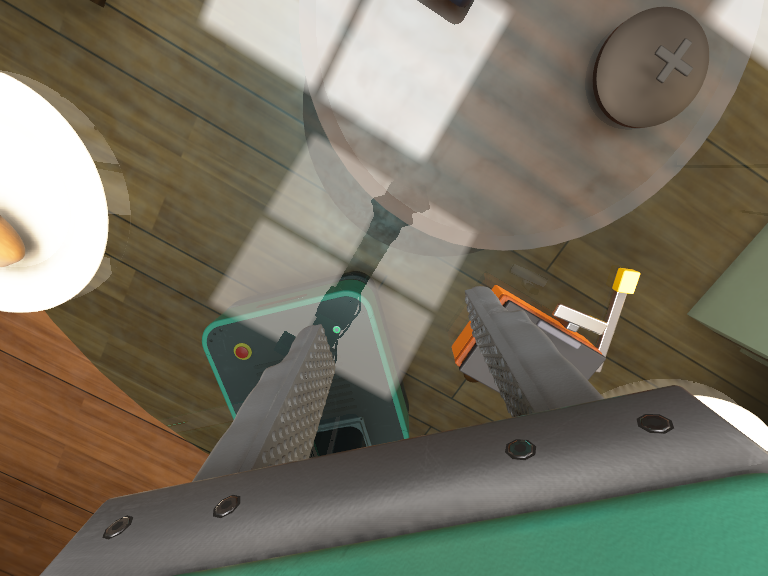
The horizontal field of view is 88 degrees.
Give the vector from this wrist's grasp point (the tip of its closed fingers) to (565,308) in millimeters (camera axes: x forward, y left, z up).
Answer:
(182, -161, 1)

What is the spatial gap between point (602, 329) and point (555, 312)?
48 mm

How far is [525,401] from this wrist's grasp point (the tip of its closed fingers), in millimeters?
94

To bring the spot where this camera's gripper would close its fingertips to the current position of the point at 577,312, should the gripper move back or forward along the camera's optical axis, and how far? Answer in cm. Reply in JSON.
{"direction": "forward", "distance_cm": 18.2}

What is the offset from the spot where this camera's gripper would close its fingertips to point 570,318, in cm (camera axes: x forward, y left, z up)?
(18.4, -16.7, -0.9)

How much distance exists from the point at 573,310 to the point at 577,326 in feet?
0.066

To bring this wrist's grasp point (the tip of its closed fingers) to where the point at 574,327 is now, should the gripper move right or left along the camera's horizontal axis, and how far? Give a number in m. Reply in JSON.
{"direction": "right", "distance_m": 0.174}

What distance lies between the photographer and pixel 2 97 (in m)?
0.393

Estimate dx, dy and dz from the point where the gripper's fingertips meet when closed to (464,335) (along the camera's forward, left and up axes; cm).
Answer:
(25.9, -8.4, -3.3)

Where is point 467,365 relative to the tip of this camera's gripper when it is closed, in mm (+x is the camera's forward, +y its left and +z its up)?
(226, -80, -60)

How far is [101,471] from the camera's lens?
149.8 cm

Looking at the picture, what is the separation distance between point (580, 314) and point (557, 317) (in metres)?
0.033

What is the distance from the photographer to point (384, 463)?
0.068 metres

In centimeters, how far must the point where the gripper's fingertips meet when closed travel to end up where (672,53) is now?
35.6

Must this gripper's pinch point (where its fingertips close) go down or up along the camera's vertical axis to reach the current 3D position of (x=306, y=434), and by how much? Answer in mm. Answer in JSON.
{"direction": "down", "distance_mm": 29}

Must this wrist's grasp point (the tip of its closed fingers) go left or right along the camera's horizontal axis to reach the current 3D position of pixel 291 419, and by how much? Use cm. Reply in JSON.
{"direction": "left", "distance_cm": 3.6}

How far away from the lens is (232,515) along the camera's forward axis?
6.6cm

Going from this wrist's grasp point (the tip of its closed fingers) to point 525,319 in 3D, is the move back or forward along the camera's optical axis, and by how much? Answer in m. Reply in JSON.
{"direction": "back", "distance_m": 0.052}

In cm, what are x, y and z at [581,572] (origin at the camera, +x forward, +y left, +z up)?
(4.3, -2.1, -3.1)

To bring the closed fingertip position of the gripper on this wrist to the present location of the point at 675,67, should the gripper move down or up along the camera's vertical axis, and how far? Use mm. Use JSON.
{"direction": "up", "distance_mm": 208}
